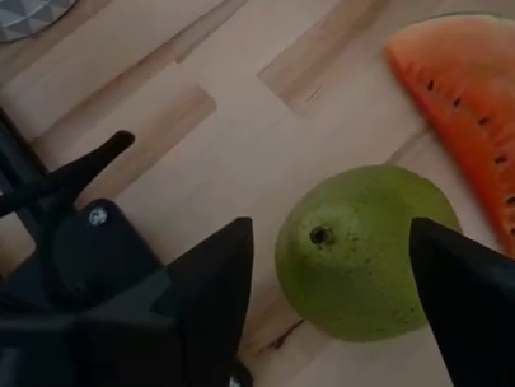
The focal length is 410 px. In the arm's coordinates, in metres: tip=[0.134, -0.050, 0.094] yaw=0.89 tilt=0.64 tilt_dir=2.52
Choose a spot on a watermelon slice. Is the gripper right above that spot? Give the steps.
Watermelon slice: pixel (506, 94)
Where the gripper would land: (329, 264)
Gap right in the image: about 0.088 m
Gap up in the image: about 0.078 m
Image right, in the arm's axes = (cos(yaw), sin(yaw)) = (cos(0.89), sin(0.89)) = (0.629, 0.777)
Image up, in the arm's axes = (-sin(yaw), cos(yaw)) = (-0.777, 0.629)
Move = gap right * image right + gap up * image up = 0.088 * (0.629, 0.777) + 0.078 * (-0.777, 0.629) = (-0.005, 0.117) m
Target = tip + move = (0.134, -0.050) + (-0.005, 0.117) = (0.129, 0.067) m
Distance to move = sqrt((-0.005)^2 + 0.117^2) = 0.117 m
Lined up (within 0.02 m)? 0.117 >= 0.02, so no
